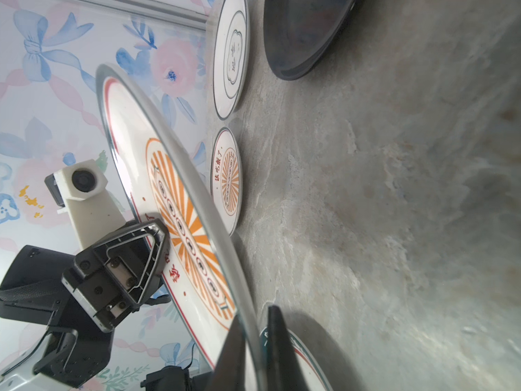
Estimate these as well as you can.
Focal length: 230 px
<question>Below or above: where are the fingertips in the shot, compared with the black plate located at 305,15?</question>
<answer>Below</answer>
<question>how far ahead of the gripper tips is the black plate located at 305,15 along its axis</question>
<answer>Approx. 194 mm</answer>
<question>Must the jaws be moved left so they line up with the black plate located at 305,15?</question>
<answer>Nope</answer>
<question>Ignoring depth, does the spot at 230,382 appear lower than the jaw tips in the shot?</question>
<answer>Yep</answer>
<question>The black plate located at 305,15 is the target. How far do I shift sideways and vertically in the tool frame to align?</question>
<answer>46 mm to the right; 129 mm up</answer>
